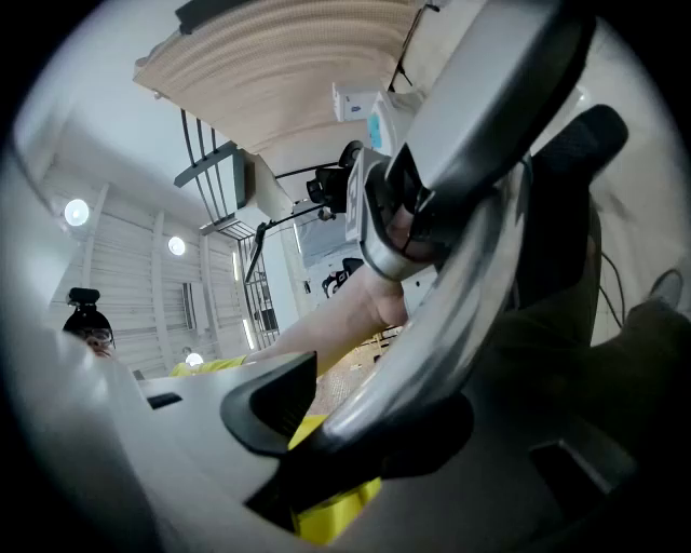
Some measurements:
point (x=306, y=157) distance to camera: 2066 millimeters
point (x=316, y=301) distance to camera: 3020 millimeters
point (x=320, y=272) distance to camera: 3033 millimeters
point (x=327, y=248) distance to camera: 3028 millimeters
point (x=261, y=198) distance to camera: 3092 millimeters
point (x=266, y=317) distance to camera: 3724 millimeters
